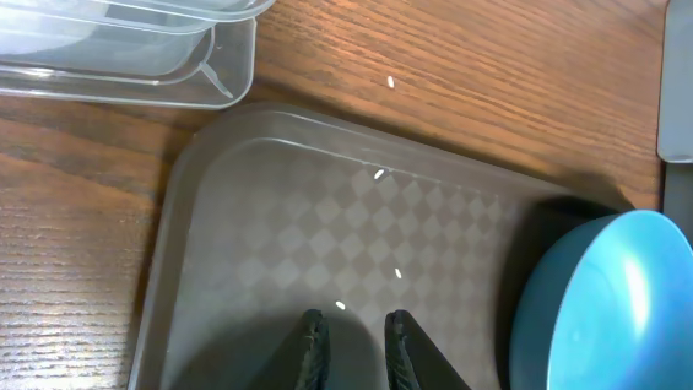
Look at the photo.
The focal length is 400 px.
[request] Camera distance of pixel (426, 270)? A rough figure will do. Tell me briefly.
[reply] Its depth is about 24cm.
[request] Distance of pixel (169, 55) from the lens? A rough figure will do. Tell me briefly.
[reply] Its depth is about 17cm.
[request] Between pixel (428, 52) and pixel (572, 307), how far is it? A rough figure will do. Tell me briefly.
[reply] The distance is about 22cm.
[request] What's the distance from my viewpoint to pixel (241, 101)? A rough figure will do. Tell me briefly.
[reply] Around 19cm.
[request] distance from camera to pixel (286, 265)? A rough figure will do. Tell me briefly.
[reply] Approximately 20cm.
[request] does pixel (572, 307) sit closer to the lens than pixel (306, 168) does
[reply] no
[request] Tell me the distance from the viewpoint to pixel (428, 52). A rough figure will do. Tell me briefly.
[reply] Maybe 25cm.
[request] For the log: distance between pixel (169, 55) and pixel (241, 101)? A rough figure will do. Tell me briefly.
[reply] That's roughly 4cm.
